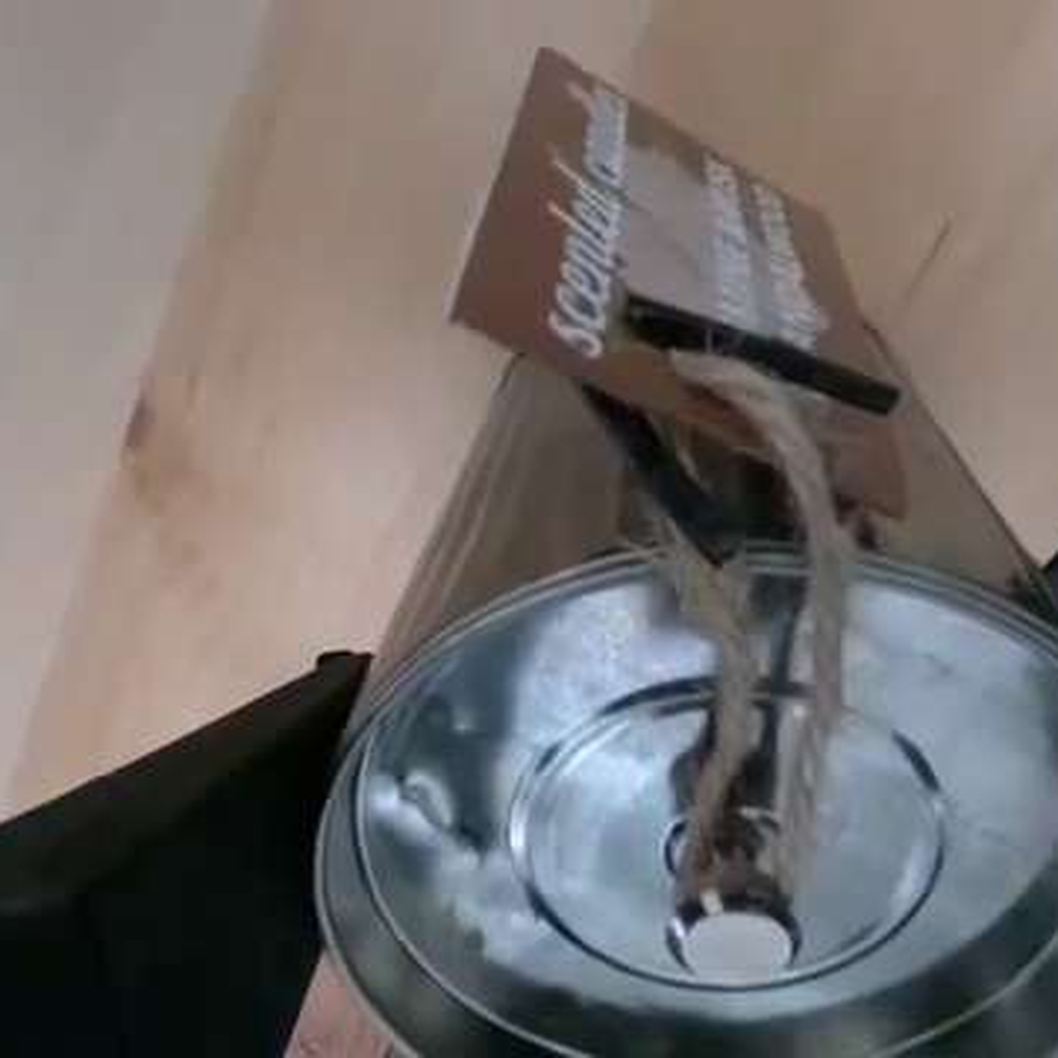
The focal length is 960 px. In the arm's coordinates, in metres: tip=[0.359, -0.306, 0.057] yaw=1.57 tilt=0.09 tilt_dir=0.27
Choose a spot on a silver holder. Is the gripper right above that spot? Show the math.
Silver holder: pixel (730, 794)
Spot straight below the gripper: (724, 704)
Offset right in the picture ≈ -0.003 m
Offset up in the picture ≈ 0.009 m (measured parallel to the ground, though from here the point appears below the landing spot)
Picture right, in the arm's axes = (cos(yaw), sin(yaw)) = (cos(1.57), sin(1.57)) = (0.001, 1.000)
Picture up, in the arm's axes = (-sin(yaw), cos(yaw)) = (-1.000, 0.001)
Move = offset right · picture right + offset up · picture up = -0.003 · (0.001, 1.000) + 0.009 · (-1.000, 0.001) = (-0.009, -0.003) m
Goal = tip + move = (0.359, -0.306) + (-0.009, -0.003) = (0.350, -0.309) m
Length of the move = √((-0.009)² + (-0.003)²) = 0.009 m
Lined up (within 0.02 m)? 0.009 < 0.02, so yes
